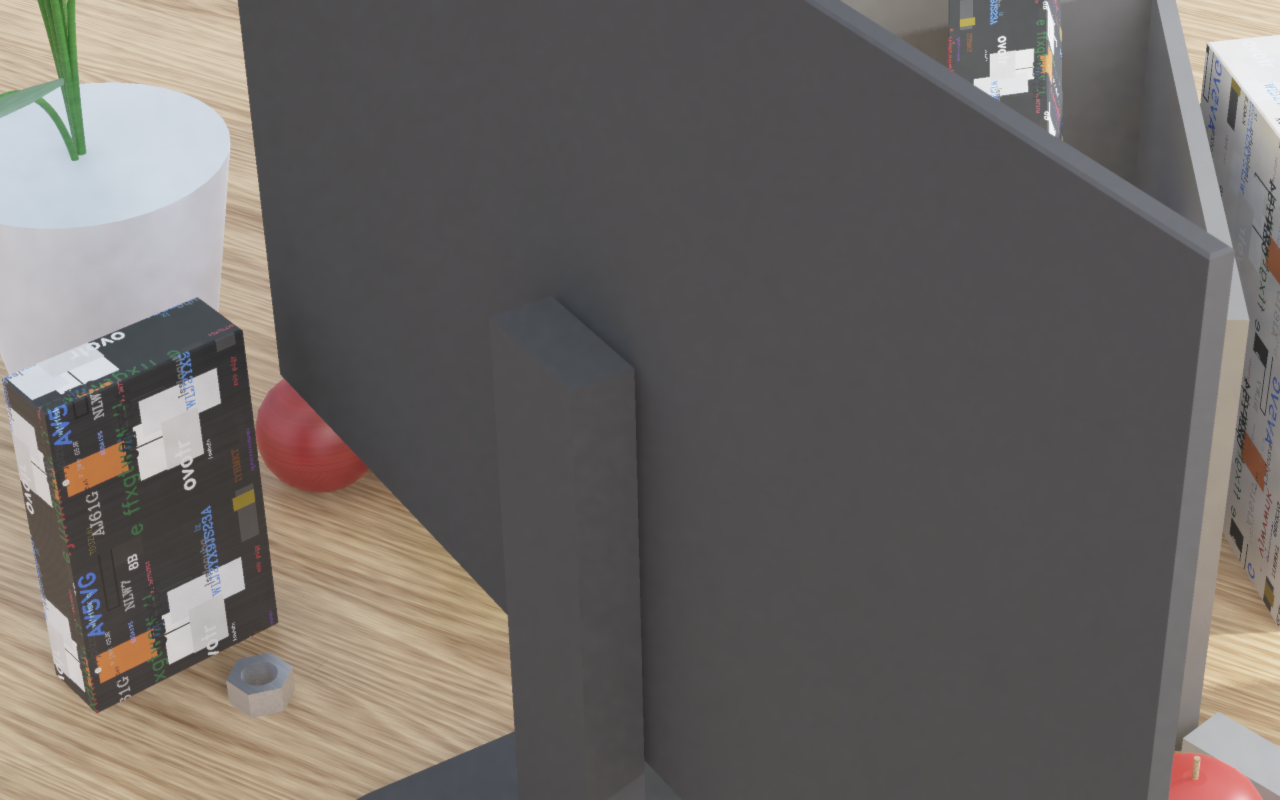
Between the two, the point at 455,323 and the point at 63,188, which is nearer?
the point at 455,323

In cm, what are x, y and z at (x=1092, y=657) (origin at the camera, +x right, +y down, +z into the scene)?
(12.2, 7.0, 73.8)

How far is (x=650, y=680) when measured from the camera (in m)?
0.995

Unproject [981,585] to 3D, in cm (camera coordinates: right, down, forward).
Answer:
(9.7, 5.3, 77.5)

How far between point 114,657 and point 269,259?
187 millimetres

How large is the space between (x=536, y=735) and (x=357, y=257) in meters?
0.214

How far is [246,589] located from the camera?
123.2 cm

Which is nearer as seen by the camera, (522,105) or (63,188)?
(522,105)

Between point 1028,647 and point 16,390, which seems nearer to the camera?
point 1028,647

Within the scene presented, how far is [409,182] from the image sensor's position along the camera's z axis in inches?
40.97

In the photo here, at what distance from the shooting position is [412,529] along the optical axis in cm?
131.2

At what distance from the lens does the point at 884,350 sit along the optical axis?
78.0 centimetres

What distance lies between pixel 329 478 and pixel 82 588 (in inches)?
6.91

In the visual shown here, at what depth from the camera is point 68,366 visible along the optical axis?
3.747ft

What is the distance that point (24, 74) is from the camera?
67.29 inches

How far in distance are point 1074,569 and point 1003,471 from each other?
0.034 meters

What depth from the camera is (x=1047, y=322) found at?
27.76 inches
